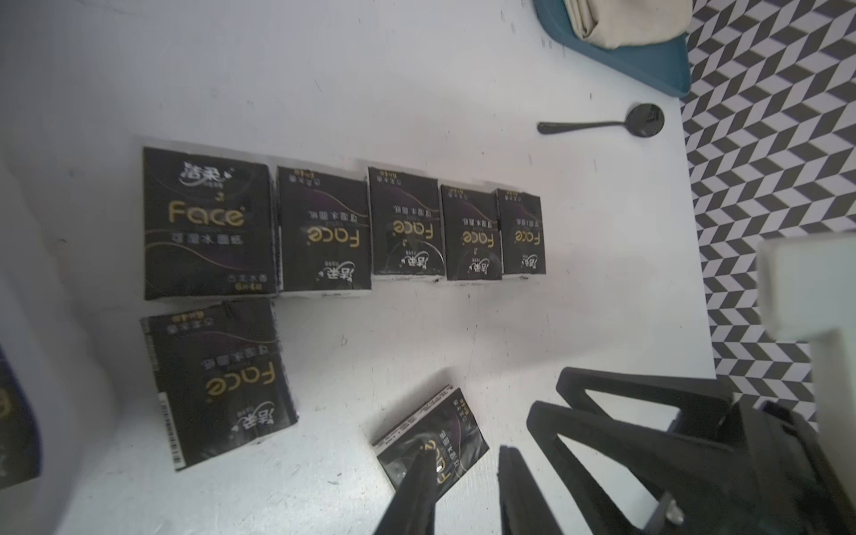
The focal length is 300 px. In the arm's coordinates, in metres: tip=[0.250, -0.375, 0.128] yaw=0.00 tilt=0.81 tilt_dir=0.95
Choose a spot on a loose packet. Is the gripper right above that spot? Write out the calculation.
Loose packet: at (433, 435)
Where the gripper would land: (350, 389)
Error right in the picture ≈ 0.046 m
Error up in the picture ≈ -0.026 m
Picture right, in the arm's axes = (cos(yaw), sin(yaw)) = (cos(0.00), sin(0.00)) = (1.000, 0.000)
Picture up, in the arm's axes = (-sin(yaw), cos(yaw)) = (0.000, 1.000)
Move = error right × picture right + error up × picture up = 0.046 × (1.000, 0.000) + (-0.026) × (0.000, 1.000) = (0.046, -0.026) m
New position = tip + move = (0.250, -0.375) + (0.046, -0.026) = (0.296, -0.401) m
Distance to move = √(0.046² + (-0.026)²) = 0.053 m
Lined up (within 0.02 m)? 0.053 ≥ 0.02, so no
